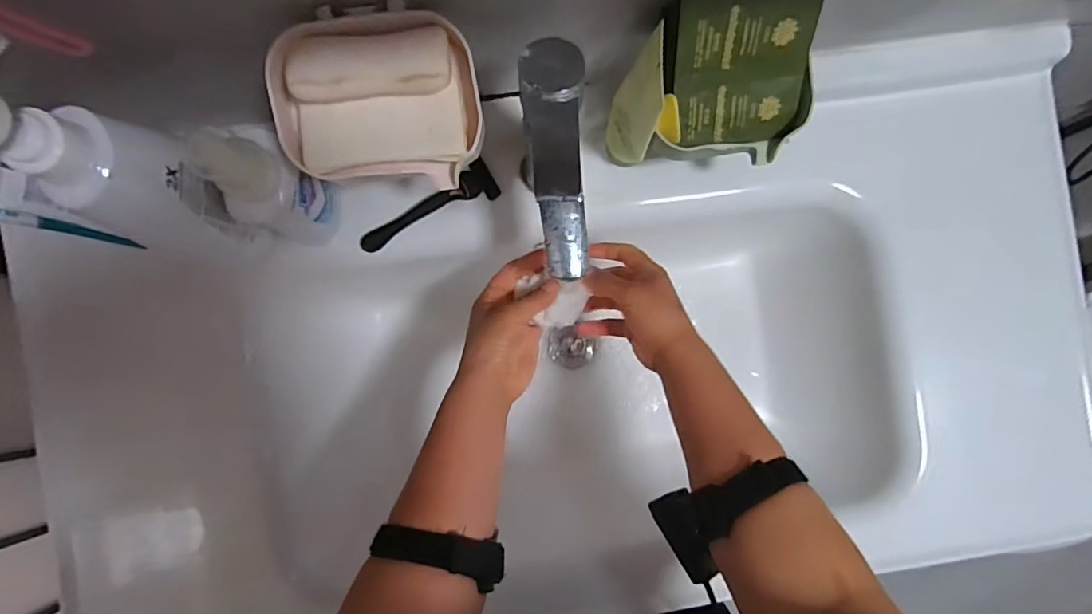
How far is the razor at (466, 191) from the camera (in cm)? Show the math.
Edge pixels: (364, 252), (489, 168)
Physical span parallel to the image plane ≈ 14.1 cm
Span in the image = sqrt((489 - 364)^2 + (252 - 168)^2) = 151 px
Focal length ≈ 520 px
Distance from the camera = focal length * physical span / span in the image = 520 * 14.1 / 151 = 48.6 cm
